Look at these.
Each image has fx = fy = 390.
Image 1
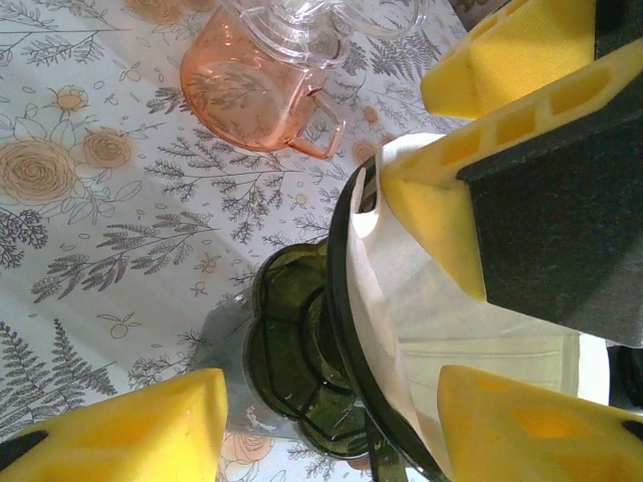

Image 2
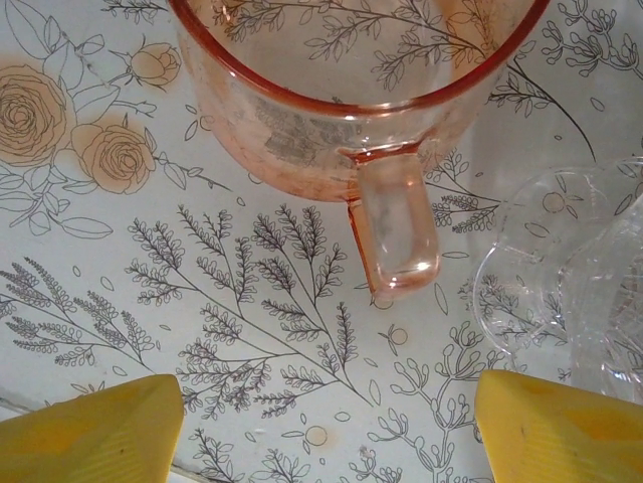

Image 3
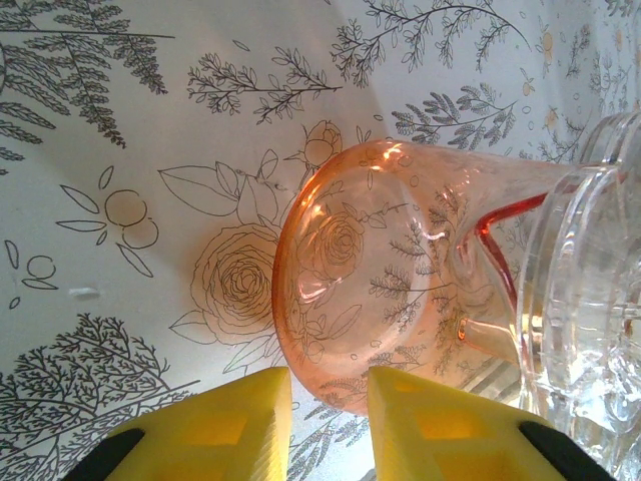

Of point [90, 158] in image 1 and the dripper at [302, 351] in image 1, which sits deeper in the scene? point [90, 158] in image 1
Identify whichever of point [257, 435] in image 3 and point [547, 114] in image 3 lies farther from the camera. point [547, 114] in image 3
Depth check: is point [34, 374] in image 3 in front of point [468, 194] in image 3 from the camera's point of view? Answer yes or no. yes
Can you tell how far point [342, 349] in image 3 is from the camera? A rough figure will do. 161 millimeters
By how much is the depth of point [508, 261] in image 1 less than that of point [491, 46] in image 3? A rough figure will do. 128 millimeters
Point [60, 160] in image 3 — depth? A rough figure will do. 97 millimeters
